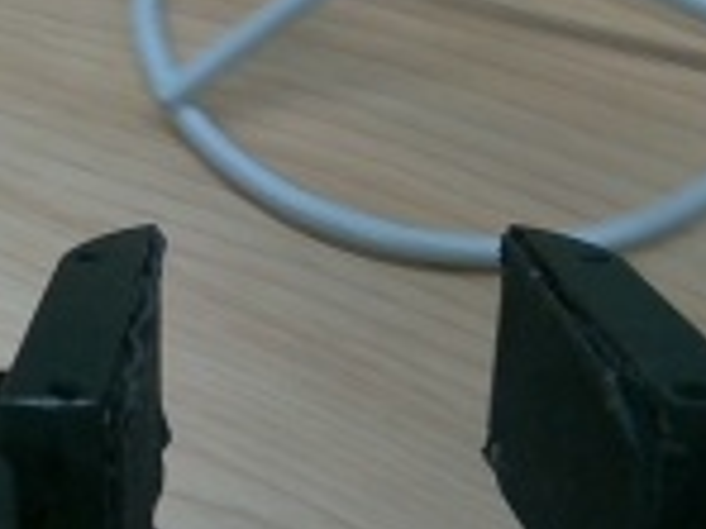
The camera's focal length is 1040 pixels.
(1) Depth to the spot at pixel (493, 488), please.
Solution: Somewhere near 0.163 metres.
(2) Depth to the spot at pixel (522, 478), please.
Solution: Somewhere near 0.099 metres.
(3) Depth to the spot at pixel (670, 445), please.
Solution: Somewhere near 0.074 metres.
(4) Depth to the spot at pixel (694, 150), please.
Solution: Somewhere near 0.200 metres.
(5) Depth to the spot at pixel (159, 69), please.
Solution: Somewhere near 0.200 metres.
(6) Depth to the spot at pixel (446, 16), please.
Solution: Somewhere near 0.216 metres.
